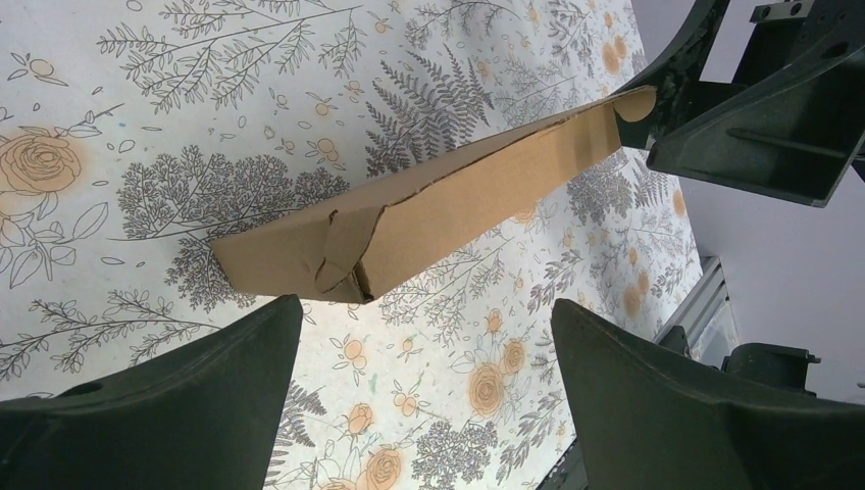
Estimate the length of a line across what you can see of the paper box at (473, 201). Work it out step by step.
True size ≈ 23.0 cm
Endpoints: (240, 290), (619, 146)
Apparent size = √((619 − 240)² + (290 − 146)²) = 405 px
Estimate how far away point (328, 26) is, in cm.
29.5
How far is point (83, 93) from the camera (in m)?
0.20
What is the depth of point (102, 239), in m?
0.20
